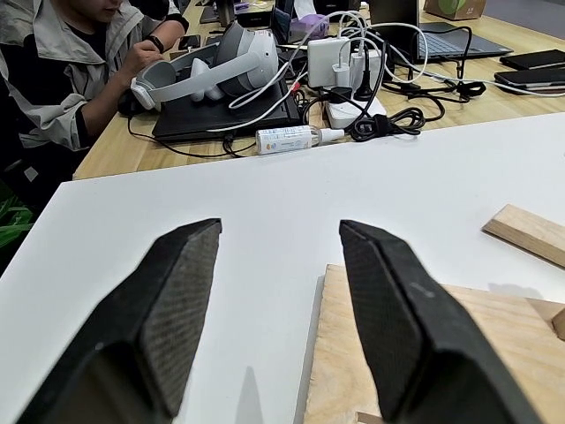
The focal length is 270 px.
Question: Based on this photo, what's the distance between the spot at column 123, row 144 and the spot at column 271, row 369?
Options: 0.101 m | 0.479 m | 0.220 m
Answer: 0.479 m

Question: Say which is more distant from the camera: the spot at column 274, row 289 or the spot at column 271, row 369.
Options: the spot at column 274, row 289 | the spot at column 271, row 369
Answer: the spot at column 274, row 289

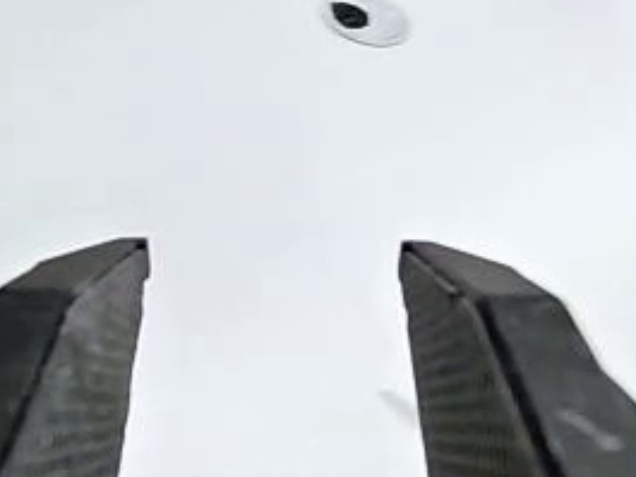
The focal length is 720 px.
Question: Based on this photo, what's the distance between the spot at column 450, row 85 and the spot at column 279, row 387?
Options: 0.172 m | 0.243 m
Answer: 0.243 m

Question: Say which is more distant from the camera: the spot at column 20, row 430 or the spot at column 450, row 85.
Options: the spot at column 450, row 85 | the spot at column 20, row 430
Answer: the spot at column 450, row 85

